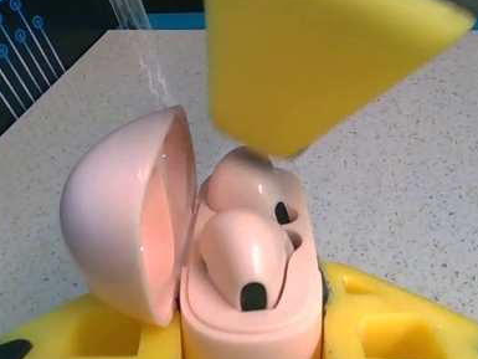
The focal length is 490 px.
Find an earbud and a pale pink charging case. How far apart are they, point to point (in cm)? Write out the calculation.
Earbud: at (246, 250), depth ~ 6.4 cm
Pale pink charging case: at (133, 216), depth ~ 5.9 cm
Difference in the image plane ~ 1.5 cm
Depth difference = 6.4 - 5.9 = 0.5 cm
Distance = sqrt(difference in the image plane**2 + depth difference**2) = sqrt(1.5**2 + 0.5**2) = 1.6 cm
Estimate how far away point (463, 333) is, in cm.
6.2
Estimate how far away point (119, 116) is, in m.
0.614
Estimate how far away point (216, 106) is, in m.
0.079
